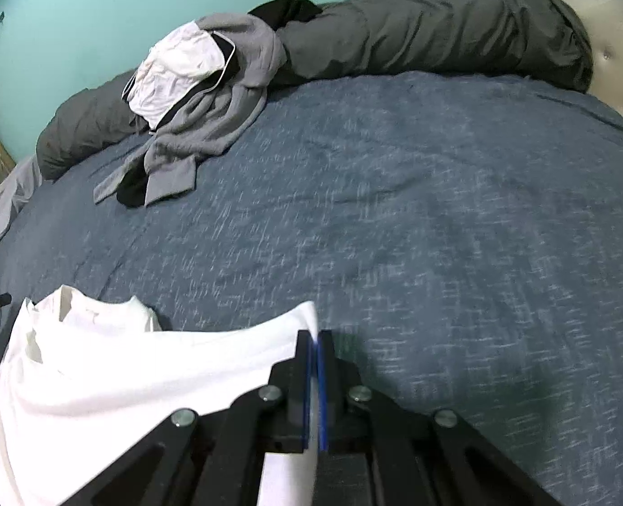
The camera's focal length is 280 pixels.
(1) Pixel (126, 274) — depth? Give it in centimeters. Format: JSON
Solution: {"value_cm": 25.1}
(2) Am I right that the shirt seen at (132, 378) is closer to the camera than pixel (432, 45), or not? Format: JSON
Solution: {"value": true}
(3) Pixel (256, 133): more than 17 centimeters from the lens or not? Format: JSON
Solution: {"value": true}
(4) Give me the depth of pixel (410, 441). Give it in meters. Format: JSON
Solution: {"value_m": 0.054}
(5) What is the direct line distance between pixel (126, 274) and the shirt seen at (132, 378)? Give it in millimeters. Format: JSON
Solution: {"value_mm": 144}
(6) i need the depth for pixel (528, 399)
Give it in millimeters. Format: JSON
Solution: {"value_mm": 106}
